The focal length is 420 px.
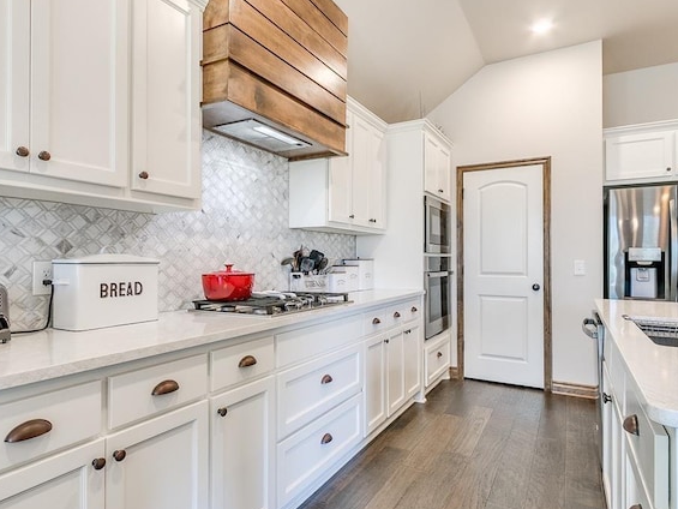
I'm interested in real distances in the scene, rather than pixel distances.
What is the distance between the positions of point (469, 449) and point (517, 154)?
2584 mm

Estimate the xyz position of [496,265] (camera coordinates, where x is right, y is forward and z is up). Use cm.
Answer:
(145, 381, -11)

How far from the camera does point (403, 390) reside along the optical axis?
2.92 m

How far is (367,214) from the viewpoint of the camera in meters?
3.20

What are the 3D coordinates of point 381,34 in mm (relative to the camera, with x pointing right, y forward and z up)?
(296, 2937, 1546)

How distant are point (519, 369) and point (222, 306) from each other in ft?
9.53

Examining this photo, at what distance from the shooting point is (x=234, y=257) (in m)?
2.37

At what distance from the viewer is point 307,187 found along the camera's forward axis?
2.75 m

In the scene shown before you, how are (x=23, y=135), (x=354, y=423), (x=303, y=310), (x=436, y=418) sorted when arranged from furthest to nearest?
(x=436, y=418), (x=354, y=423), (x=303, y=310), (x=23, y=135)

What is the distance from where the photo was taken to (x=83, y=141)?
1341 millimetres

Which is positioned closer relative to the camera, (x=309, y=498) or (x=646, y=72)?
(x=309, y=498)

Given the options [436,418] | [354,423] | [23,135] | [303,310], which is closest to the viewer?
[23,135]

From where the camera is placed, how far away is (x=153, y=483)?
4.03 ft

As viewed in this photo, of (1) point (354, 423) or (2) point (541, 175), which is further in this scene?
(2) point (541, 175)

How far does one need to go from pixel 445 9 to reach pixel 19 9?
2.78m

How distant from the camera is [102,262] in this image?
4.88ft

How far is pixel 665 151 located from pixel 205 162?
11.8 ft

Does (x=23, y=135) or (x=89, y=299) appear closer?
(x=23, y=135)

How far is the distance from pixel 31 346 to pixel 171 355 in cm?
37

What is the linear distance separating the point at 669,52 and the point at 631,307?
291cm

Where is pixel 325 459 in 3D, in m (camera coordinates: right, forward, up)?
(-0.06, 2.05, -1.01)

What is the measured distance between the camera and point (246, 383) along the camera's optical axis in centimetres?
156

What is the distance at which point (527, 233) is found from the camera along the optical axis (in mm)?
3690
